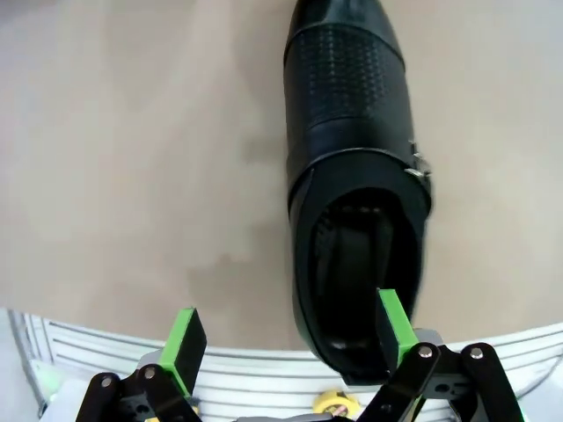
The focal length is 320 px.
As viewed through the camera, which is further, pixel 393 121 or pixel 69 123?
pixel 69 123

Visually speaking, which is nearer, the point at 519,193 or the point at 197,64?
the point at 197,64

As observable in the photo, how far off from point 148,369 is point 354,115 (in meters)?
0.142

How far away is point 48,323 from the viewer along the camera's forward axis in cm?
38.7

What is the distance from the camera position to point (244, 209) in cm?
22.8

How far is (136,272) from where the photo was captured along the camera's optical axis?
232mm

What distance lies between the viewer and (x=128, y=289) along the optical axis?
9.23 inches

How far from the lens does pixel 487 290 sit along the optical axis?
24.5cm

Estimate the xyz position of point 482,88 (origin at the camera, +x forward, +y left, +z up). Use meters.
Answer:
(0.217, -0.167, 0.108)

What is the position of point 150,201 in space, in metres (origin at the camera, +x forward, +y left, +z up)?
(0.224, 0.099, 0.011)

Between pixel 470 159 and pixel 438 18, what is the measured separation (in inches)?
4.80

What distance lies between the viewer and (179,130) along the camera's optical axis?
0.713 feet

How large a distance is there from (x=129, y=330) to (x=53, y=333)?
29.2 centimetres

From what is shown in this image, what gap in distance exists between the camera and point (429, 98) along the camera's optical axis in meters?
0.219

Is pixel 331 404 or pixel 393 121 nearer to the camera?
pixel 393 121

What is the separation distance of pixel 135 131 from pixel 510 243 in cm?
33.0

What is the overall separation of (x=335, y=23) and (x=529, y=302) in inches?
12.32

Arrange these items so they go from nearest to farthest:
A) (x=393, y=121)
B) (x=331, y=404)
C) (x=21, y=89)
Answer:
(x=393, y=121), (x=21, y=89), (x=331, y=404)

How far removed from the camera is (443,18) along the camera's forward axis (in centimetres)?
20.8

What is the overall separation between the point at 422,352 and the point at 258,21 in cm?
23.1

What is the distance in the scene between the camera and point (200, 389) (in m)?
0.407

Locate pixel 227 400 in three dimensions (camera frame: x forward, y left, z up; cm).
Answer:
(41.1, 8.3, -27.0)

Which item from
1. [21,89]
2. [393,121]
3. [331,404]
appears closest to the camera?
[393,121]
